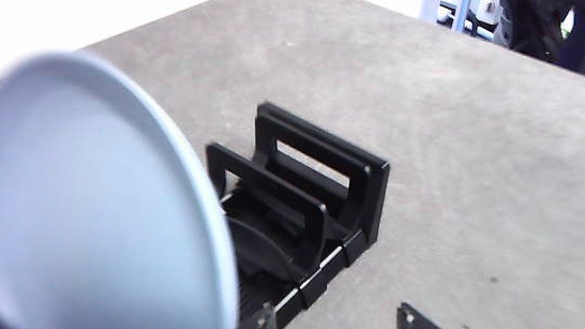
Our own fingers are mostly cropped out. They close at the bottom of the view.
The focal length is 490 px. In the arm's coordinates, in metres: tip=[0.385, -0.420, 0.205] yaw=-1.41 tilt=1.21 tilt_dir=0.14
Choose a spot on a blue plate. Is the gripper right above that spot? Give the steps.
Blue plate: pixel (94, 234)
Going straight down, the gripper lands: below the picture
Error right in the picture ≈ -0.114 m
Error up in the picture ≈ 0.091 m
Picture right, in the arm's axes = (cos(yaw), sin(yaw)) = (cos(-1.41), sin(-1.41)) = (0.160, -0.987)
Picture up, in the arm's axes = (-sin(yaw), cos(yaw)) = (0.987, 0.160)
Move = error right × picture right + error up × picture up = -0.114 × (0.160, -0.987) + 0.091 × (0.987, 0.160) = (0.072, 0.127) m
Goal = tip + move = (0.385, -0.420) + (0.072, 0.127) = (0.457, -0.293) m
Distance to move = √(0.072² + 0.127²) = 0.146 m
Lined up (within 0.02 m)? 0.146 ≥ 0.02, so no
